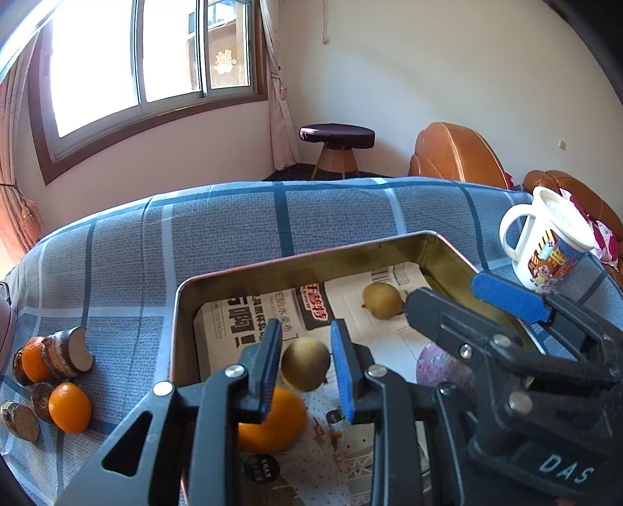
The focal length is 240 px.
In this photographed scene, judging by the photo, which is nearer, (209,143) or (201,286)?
(201,286)

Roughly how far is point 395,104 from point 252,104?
125.5 centimetres

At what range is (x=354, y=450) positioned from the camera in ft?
0.331

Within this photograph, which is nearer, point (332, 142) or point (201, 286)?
point (201, 286)

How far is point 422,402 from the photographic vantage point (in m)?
0.065

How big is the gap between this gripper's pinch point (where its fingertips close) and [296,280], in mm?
49

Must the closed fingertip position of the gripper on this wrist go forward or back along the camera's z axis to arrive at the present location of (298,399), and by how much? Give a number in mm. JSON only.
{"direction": "back", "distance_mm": 22}

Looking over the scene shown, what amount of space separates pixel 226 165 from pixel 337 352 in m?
1.754

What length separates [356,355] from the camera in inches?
3.57

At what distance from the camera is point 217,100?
4.112 feet

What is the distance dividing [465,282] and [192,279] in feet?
0.641

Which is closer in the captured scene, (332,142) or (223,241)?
(223,241)

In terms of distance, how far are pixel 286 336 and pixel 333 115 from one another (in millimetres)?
2350

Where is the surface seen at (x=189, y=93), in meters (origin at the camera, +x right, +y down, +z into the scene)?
(-0.727, -1.090, 1.075)

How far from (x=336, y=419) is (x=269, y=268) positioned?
0.103 m

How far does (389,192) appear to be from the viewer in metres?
0.213

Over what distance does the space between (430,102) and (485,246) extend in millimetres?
2153

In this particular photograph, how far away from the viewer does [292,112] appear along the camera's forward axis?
6.647 feet

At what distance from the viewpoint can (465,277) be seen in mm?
153

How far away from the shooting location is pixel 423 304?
0.288 ft

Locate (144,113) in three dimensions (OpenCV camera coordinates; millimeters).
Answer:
(-843, -806, 844)

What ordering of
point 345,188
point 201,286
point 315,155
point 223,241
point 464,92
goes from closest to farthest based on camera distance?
point 201,286, point 223,241, point 345,188, point 464,92, point 315,155

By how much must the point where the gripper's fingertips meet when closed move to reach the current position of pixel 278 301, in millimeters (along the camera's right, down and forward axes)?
(-18, -9, 43)

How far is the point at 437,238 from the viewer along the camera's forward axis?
173 millimetres

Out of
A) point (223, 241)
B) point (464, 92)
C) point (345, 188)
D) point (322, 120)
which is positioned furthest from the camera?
point (322, 120)

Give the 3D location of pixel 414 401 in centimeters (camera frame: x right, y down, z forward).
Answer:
(3.8, 4.6, 6.6)

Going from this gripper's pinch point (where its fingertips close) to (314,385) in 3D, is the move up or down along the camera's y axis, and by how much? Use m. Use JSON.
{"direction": "down", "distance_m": 0.021}
